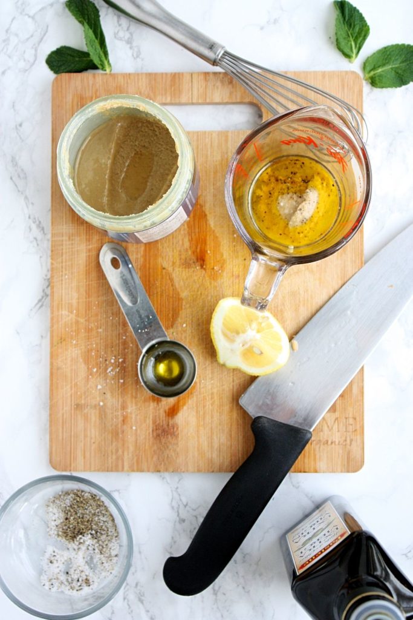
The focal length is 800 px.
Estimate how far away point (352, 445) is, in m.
0.521
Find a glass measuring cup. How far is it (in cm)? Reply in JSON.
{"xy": [323, 154], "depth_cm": 48.1}
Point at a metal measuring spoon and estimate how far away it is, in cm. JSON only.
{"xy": [147, 329], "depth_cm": 51.2}
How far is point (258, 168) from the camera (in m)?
0.490
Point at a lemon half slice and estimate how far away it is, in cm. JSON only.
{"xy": [248, 338], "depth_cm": 50.1}
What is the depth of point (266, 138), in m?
0.477
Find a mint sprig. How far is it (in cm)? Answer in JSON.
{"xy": [69, 60], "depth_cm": 52.7}
